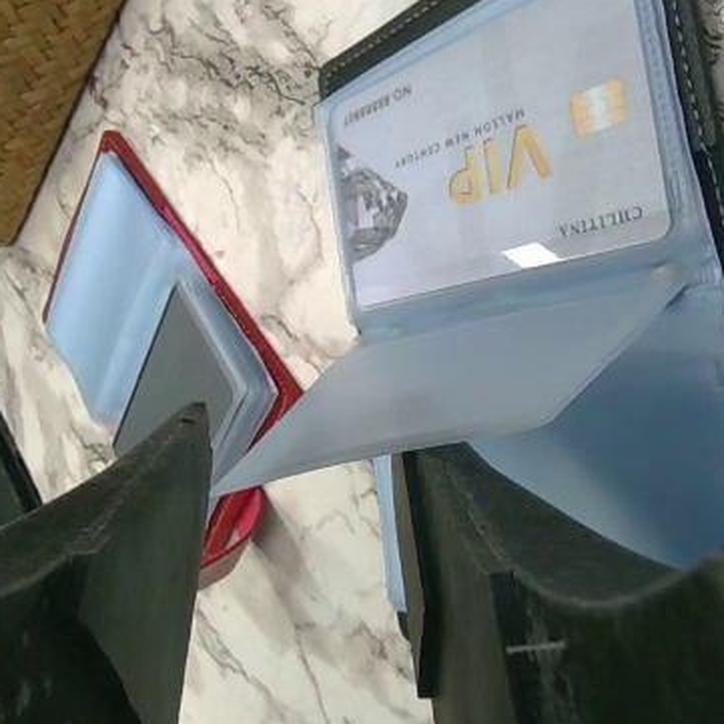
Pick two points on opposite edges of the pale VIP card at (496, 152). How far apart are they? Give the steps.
Physical span ≈ 5.4 cm
Opposite edges: (469, 33), (523, 268)
Span in the image = sqrt((523 - 469)^2 + (268 - 33)^2) = 241 px
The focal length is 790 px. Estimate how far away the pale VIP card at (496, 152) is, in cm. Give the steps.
Depth = focal length * physical span / span in the image = 790 * 5.4 / 241 = 17.7 cm
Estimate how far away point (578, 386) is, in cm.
11.2
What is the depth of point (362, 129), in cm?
20.1
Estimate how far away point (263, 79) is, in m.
0.249
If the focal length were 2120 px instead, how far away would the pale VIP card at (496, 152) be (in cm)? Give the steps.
Depth = focal length * physical span / span in the image = 2120 * 5.4 / 241 = 47.5 cm
